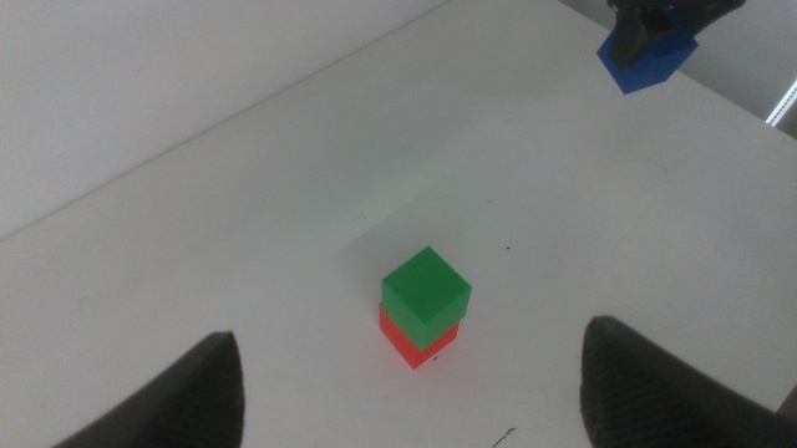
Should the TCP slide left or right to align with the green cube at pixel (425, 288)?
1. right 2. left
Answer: 1. right
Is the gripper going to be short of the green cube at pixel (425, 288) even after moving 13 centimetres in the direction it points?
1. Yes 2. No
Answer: 1. Yes
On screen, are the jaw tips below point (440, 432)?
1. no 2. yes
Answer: 1. no
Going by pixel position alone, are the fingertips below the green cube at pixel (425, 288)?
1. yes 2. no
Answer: 1. yes
